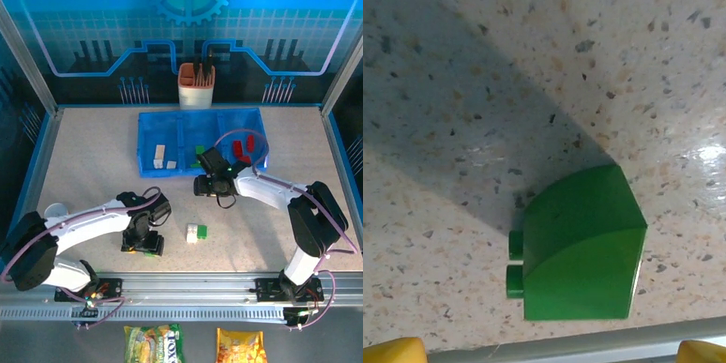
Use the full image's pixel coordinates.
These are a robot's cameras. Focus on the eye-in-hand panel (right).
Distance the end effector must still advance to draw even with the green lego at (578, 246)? 0.7 cm
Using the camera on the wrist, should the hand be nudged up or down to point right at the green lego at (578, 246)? up
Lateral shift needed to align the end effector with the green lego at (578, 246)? right: 0.6 cm
